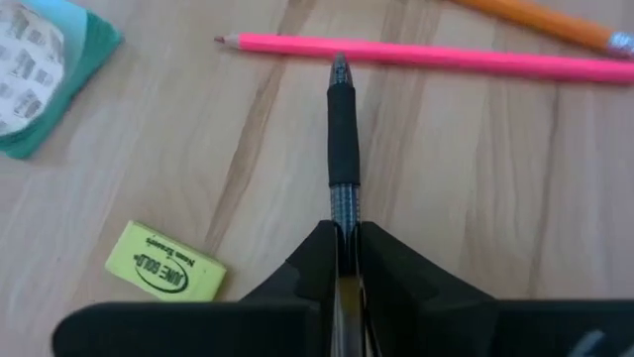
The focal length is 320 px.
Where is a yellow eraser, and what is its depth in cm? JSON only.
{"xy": [163, 273], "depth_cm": 11.9}
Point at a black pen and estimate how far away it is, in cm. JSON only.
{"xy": [342, 139], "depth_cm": 11.2}
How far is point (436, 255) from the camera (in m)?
0.113
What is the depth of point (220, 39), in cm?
14.8
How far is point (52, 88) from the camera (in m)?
0.146
